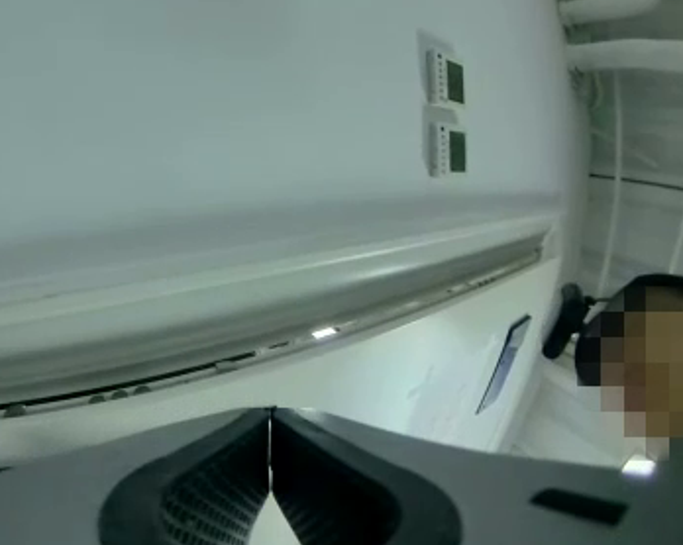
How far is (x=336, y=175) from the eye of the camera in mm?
350

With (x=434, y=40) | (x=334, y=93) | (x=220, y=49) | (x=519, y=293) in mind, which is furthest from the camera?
(x=519, y=293)

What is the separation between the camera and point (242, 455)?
8.1 cm

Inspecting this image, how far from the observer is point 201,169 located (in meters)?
0.258

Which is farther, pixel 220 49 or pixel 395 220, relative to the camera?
pixel 395 220

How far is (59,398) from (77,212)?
18.7 centimetres

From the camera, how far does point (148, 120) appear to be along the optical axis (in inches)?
8.53

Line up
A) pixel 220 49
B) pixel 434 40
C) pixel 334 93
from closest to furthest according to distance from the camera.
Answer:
1. pixel 220 49
2. pixel 334 93
3. pixel 434 40

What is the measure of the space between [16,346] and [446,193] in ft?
1.959

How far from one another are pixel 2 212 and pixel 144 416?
248mm

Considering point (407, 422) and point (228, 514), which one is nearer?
point (228, 514)

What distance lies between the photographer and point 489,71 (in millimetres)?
490

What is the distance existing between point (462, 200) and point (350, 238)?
0.242 metres

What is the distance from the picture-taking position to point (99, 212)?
21.0 cm

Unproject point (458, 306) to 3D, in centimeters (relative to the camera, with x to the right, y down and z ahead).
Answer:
(19.1, 5.6, 49.0)

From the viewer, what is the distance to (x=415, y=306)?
0.443 metres

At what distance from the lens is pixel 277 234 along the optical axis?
0.321 m

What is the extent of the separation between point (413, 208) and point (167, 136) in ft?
1.103

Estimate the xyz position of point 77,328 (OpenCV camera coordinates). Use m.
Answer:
(-0.248, 0.058, 0.210)

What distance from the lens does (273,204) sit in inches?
12.27

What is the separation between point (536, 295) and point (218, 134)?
778mm

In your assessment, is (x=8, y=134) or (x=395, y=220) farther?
(x=395, y=220)

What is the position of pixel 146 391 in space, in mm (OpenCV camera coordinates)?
(-184, 120, 236)
